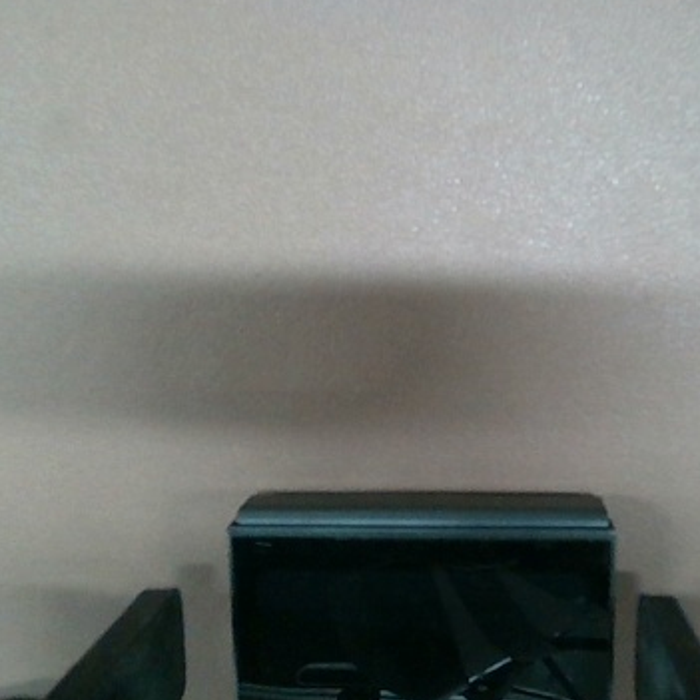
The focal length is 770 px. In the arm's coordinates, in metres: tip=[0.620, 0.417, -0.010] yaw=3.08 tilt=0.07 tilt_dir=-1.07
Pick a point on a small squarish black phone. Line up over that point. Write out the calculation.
Small squarish black phone: pixel (423, 647)
Where the gripper would land: (416, 611)
Error right in the picture ≈ 0.004 m
Error up in the picture ≈ 0.003 m
Picture right, in the arm's axes = (cos(yaw), sin(yaw)) = (cos(3.08), sin(3.08)) = (-0.998, 0.062)
Picture up, in the arm's axes = (-sin(yaw), cos(yaw)) = (-0.062, -0.998)
Move = error right * picture right + error up * picture up = 0.004 * (-0.998, 0.062) + 0.003 * (-0.062, -0.998) = (-0.004, -0.003) m
Target = tip + move = (0.620, 0.417) + (-0.004, -0.003) = (0.616, 0.414) m
Length of the move = sqrt((-0.004)^2 + (-0.003)^2) = 0.005 m
Lined up already (within 0.02 m)? 0.005 < 0.02, so yes
